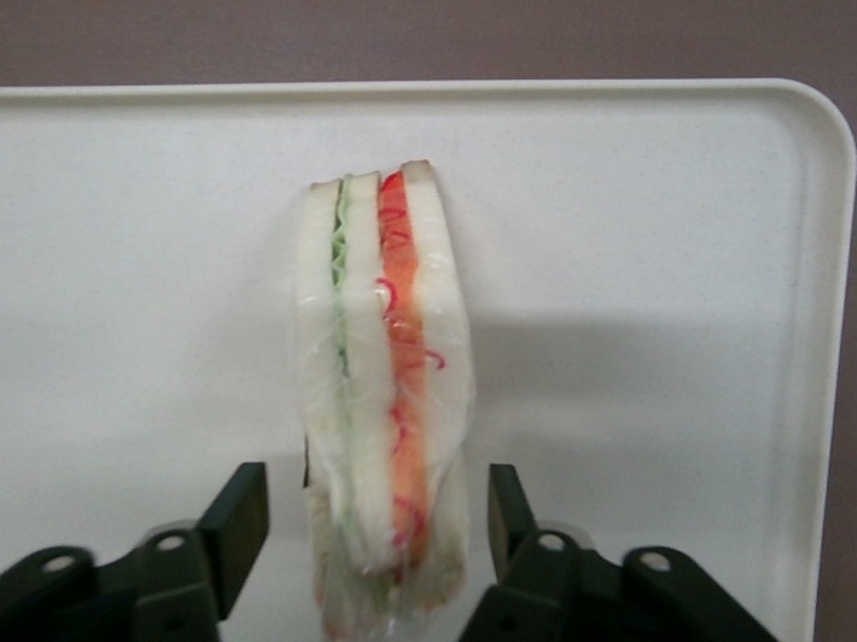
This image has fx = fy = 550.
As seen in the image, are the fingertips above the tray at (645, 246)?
No.
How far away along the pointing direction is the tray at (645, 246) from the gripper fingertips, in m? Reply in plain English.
Counting only the direction the gripper points, the tray at (645, 246) is ahead of the jaw tips by 0.060 m.
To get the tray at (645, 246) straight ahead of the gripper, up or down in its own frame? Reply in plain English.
In gripper coordinates, pointing straight at the tray at (645, 246) requires the gripper to move up.
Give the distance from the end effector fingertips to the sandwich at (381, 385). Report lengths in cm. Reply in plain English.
The straight-line distance between the gripper tips and the sandwich at (381, 385) is 3.4 cm.
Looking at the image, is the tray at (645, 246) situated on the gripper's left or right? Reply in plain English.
The lateral correction needed for the tray at (645, 246) is to the right.
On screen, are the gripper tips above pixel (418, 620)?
Yes.
